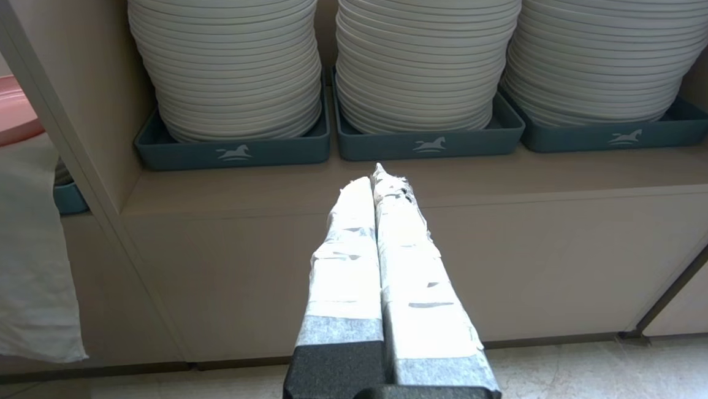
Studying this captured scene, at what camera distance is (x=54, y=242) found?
0.45 metres

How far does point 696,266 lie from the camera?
2.046ft

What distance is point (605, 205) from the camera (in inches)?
20.29

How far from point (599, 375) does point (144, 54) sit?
0.88 metres

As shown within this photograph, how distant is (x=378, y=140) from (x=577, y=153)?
277 millimetres

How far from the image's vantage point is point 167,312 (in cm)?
57.5

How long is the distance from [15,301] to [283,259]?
13.36 inches

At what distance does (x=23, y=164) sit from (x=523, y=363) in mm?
816

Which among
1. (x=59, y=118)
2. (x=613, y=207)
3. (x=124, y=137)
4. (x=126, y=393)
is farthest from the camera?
(x=126, y=393)

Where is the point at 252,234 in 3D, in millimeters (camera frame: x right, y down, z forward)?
(-128, 44, 490)

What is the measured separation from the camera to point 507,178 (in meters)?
0.51

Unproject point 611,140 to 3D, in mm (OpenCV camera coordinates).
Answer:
(352, -80, 547)

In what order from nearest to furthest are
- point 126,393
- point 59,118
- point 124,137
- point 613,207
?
point 59,118
point 124,137
point 613,207
point 126,393

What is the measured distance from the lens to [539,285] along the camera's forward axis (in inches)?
24.15

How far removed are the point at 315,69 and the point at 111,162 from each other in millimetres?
281

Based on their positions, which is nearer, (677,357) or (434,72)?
(434,72)

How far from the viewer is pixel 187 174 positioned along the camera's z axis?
0.51m

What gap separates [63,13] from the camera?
0.37 m

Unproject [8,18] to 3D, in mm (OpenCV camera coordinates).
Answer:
(-289, -151, 319)

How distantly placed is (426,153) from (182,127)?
32.5 centimetres

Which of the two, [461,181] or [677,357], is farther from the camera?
[677,357]

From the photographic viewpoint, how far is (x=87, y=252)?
487 millimetres
